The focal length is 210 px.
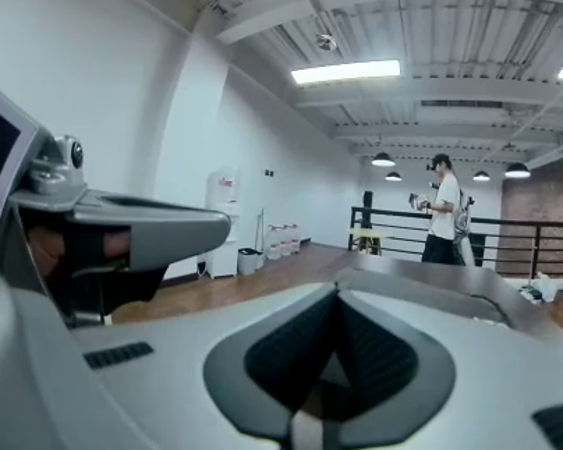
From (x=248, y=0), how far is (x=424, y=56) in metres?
2.276

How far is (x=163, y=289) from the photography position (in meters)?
2.187

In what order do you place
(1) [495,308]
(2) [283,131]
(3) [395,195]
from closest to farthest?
(1) [495,308] < (2) [283,131] < (3) [395,195]

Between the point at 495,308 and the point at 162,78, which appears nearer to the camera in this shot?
the point at 495,308

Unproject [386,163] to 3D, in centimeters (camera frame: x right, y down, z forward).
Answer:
(228.5, -130.6, 402.6)

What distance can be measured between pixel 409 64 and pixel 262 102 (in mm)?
2291

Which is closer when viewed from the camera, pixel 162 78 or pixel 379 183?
pixel 162 78

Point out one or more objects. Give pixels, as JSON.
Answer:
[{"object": "white wall", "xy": [102, 77]}, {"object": "black railing", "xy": [519, 236]}]

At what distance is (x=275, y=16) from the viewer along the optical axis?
1351 mm

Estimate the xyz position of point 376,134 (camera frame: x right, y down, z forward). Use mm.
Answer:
(2245, -2151, 4302)

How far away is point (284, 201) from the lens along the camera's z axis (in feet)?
12.687

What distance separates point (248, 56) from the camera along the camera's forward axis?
240.3cm

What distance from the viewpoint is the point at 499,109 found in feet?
5.747

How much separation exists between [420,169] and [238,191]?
467.6cm

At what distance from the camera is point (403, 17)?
3.960ft

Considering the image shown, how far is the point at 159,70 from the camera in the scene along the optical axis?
1.734 meters

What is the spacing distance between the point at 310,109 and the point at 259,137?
1.563 m

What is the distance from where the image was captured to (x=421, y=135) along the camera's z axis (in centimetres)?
371.6
